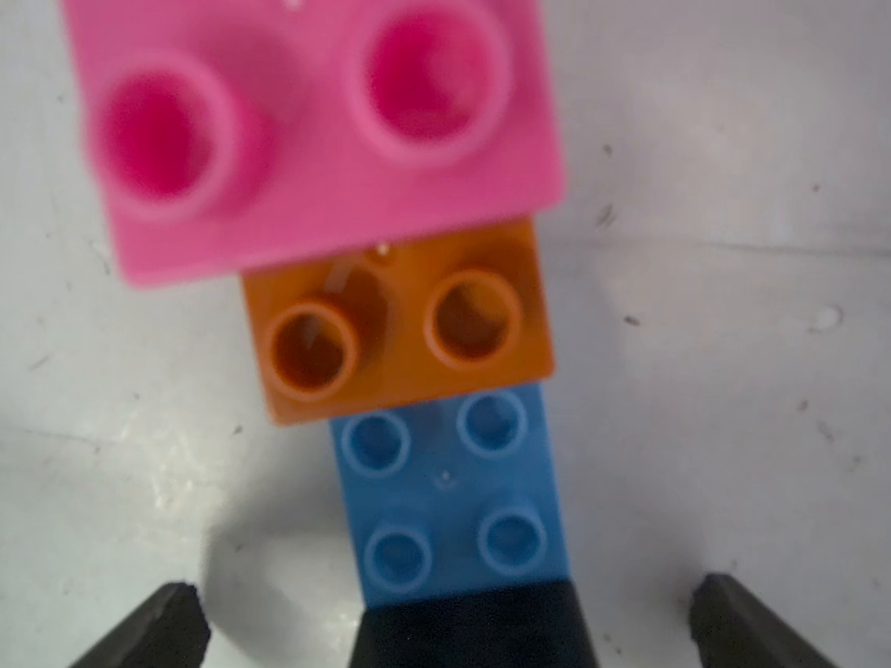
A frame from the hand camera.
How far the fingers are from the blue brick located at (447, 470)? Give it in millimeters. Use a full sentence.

The straight-line distance between the gripper tips and the blue brick located at (447, 470) is 34 millimeters.

